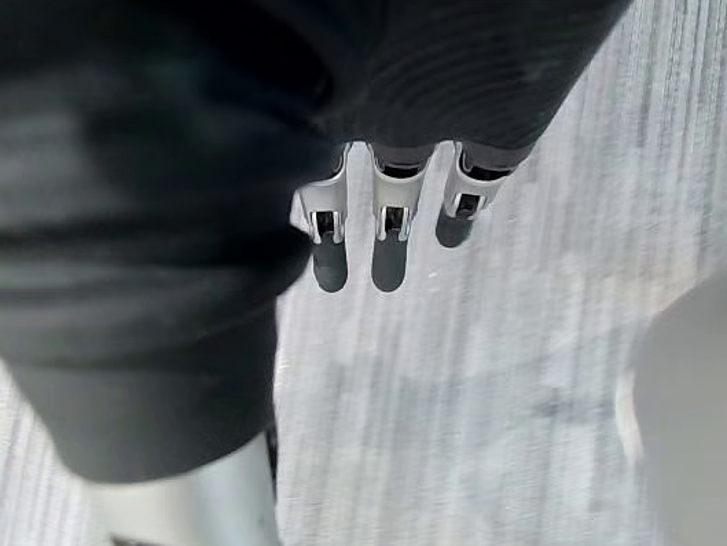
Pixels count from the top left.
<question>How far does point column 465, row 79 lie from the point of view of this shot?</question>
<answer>6.6 cm</answer>
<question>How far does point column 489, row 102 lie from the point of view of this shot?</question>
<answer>7.5 cm</answer>
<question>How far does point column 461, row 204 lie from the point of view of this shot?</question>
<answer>15.8 cm</answer>
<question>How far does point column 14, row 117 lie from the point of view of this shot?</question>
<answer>3.9 cm</answer>
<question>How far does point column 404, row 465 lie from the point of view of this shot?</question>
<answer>51.2 cm</answer>
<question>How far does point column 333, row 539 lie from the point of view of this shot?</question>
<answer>53.7 cm</answer>
